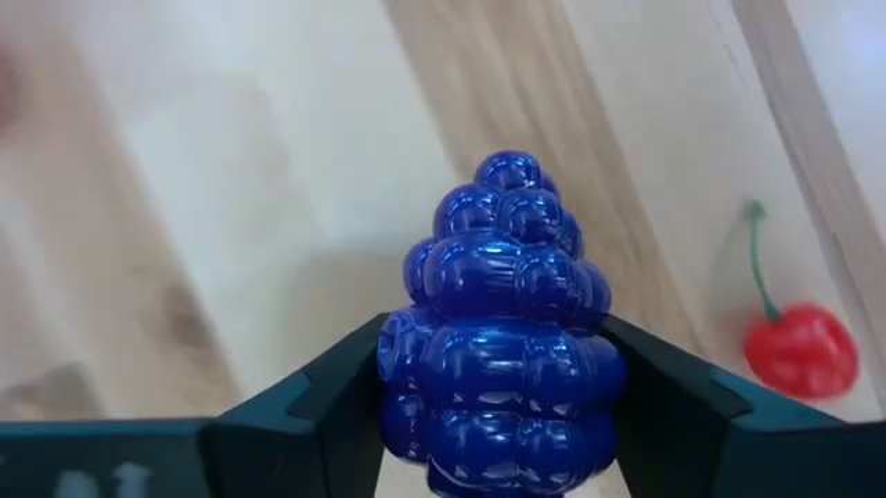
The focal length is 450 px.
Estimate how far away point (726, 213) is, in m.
0.131
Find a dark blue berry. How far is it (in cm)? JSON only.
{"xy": [499, 347], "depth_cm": 7.4}
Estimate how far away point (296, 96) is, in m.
0.131
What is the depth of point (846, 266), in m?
0.131
